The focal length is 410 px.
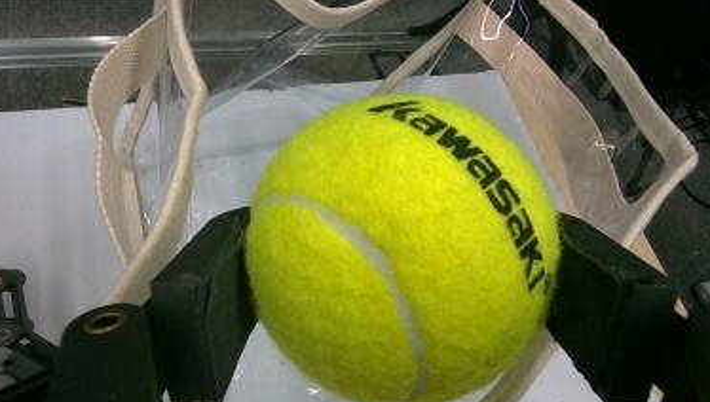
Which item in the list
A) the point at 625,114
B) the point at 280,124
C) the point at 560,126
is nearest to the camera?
the point at 625,114

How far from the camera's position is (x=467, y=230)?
6.7cm

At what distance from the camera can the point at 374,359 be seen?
0.071 m

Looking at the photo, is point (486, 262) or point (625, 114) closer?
point (486, 262)

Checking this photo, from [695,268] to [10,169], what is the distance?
1530mm

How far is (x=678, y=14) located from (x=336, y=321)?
1.521 m

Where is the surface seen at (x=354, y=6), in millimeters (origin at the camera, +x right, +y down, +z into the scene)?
(0, -87, 186)

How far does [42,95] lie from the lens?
1.032m

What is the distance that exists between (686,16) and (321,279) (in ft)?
4.989

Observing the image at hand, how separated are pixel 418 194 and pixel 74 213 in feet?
1.026

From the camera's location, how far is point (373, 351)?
70 mm

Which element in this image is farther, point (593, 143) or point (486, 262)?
point (593, 143)

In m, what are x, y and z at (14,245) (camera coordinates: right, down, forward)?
(-0.232, 0.030, 0.280)

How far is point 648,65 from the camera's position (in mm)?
1297

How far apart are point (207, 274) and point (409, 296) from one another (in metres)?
0.034

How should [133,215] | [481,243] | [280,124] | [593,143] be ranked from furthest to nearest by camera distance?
[280,124] > [133,215] > [593,143] > [481,243]

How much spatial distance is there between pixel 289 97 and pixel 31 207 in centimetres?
21.2

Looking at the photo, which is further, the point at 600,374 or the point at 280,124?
the point at 280,124

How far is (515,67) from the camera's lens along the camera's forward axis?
0.273 m

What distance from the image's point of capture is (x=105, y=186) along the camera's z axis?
0.457 feet

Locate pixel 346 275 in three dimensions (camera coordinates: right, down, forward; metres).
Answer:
(-0.001, 0.012, 0.068)

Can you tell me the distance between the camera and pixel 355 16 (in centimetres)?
19.0

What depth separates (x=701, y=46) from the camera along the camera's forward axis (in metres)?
1.176
